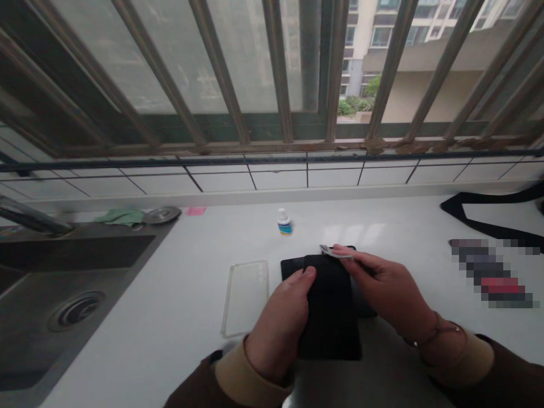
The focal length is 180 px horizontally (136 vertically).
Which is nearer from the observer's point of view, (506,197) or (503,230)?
(503,230)

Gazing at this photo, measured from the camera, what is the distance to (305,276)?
0.266 meters

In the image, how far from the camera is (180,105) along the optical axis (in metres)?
0.401

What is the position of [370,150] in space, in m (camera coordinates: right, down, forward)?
(0.241, -0.174, 0.406)

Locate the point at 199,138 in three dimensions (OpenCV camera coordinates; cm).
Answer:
(-15.4, -19.5, 45.7)

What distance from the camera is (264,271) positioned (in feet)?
1.248

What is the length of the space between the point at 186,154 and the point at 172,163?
45 mm

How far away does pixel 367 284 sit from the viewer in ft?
0.733

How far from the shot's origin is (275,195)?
0.540 m

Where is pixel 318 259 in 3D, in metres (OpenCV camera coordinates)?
(0.081, 0.130, 0.303)

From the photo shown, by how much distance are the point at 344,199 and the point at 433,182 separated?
28.0 centimetres

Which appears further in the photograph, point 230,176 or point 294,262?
point 230,176

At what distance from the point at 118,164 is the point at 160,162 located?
0.100 metres

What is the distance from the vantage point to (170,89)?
0.384 m

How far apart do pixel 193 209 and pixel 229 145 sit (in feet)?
0.874

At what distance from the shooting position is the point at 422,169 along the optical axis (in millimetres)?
452

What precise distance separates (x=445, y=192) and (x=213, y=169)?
26.72 inches

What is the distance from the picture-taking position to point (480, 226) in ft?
1.168

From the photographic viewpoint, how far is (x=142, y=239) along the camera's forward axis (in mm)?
511

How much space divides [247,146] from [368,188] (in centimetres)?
36.5
